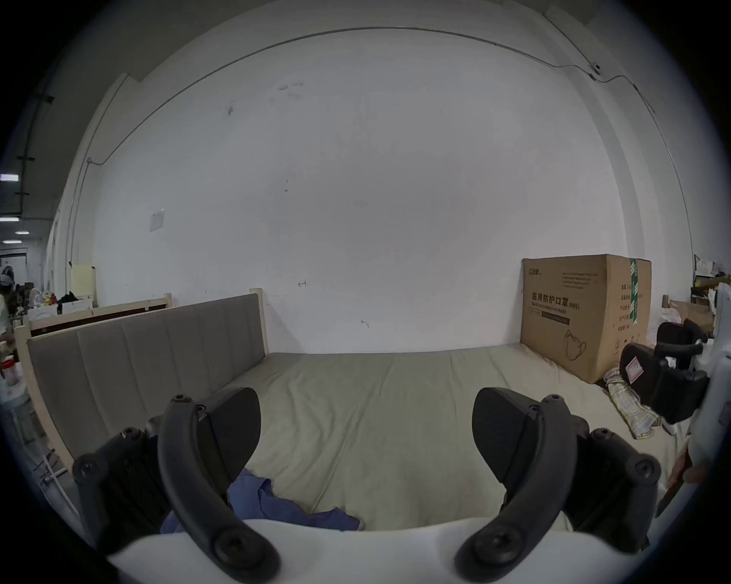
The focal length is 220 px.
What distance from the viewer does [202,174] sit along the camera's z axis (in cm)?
112.8

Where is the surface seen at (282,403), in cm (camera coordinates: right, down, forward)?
(-28.4, 37.6, 64.2)

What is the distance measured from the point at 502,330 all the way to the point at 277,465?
1227mm

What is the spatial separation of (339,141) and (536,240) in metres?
1.289

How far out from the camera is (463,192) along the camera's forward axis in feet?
3.340

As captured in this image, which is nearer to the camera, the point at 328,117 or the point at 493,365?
the point at 493,365

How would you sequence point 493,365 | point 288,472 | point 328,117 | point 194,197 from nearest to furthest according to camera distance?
1. point 288,472
2. point 493,365
3. point 328,117
4. point 194,197

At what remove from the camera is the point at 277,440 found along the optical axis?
0.456m

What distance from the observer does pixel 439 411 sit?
22.45 inches

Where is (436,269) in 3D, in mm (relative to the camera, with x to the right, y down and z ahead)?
(362, -120, 1073)

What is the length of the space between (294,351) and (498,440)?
1.228 metres

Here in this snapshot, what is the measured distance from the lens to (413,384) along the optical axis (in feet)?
2.481

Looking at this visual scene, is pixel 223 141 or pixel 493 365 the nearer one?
pixel 493 365

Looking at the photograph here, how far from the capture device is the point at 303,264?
3.682ft

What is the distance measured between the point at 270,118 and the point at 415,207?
116.4cm

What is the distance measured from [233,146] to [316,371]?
5.079 feet

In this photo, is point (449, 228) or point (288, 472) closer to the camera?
point (288, 472)

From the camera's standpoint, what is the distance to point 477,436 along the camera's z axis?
79mm

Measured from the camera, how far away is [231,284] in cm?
116.7

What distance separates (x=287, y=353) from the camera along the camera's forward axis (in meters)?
1.149

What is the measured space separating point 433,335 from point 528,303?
1.953 ft

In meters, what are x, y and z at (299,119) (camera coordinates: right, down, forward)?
(-0.420, -1.100, 1.045)

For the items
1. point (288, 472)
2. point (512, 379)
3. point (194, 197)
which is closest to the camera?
point (288, 472)
